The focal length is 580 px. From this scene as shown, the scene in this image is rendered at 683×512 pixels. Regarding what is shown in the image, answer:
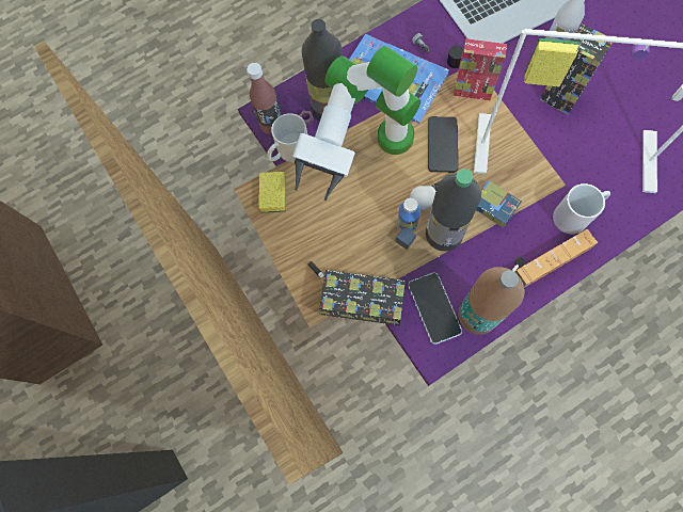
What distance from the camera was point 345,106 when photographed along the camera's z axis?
118.4 centimetres

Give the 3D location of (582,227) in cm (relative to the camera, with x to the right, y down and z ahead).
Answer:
(54.0, -6.3, 129.2)

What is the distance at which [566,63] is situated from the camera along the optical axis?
107.6cm

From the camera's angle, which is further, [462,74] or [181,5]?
[181,5]

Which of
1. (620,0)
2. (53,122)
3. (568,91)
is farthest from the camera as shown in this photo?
(53,122)

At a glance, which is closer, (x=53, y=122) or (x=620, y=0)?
(x=620, y=0)

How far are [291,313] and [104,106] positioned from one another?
1163mm

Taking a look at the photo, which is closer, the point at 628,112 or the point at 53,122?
the point at 628,112

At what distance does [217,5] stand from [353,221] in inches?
61.47

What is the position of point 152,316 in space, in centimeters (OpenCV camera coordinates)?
(-67.5, 21.5, 205.3)

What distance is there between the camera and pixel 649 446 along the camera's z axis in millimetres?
1840

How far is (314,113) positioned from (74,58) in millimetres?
1499

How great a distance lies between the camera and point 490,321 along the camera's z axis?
112.9 centimetres

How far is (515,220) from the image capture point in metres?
1.35

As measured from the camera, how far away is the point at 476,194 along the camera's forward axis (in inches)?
43.21

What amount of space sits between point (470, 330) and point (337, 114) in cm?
54.1

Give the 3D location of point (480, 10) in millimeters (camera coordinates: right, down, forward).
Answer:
(366, -646, 1512)

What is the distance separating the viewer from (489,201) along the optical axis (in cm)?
133.3

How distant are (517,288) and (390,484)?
1078mm

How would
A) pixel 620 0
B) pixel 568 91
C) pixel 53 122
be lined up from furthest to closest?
pixel 53 122 → pixel 620 0 → pixel 568 91

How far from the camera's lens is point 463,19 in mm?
1507

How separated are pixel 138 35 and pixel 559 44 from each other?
1.93 metres

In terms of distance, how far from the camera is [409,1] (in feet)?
7.88
